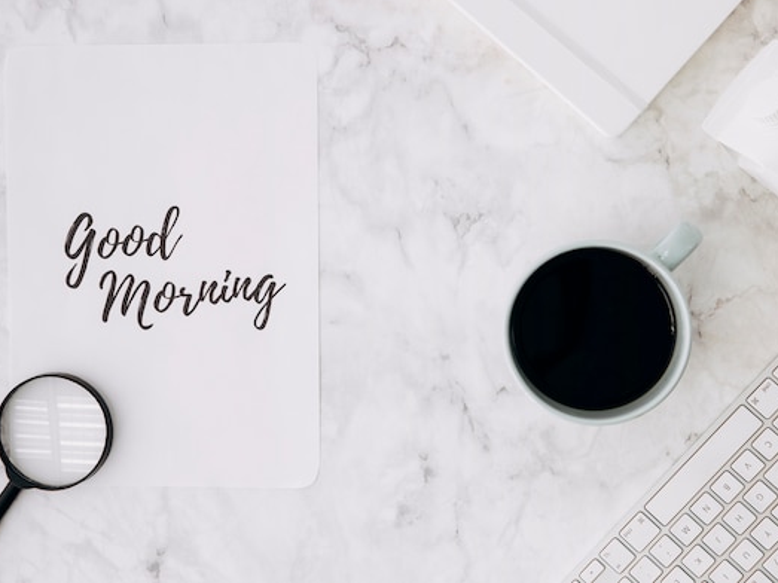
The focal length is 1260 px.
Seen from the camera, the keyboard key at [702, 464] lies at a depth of 668 millimetres.
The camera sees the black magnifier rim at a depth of 694 millimetres.
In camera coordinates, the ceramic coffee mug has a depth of 661 millimetres.
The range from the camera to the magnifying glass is 695 millimetres.
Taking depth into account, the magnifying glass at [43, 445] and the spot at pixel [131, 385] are 58 millimetres apart.
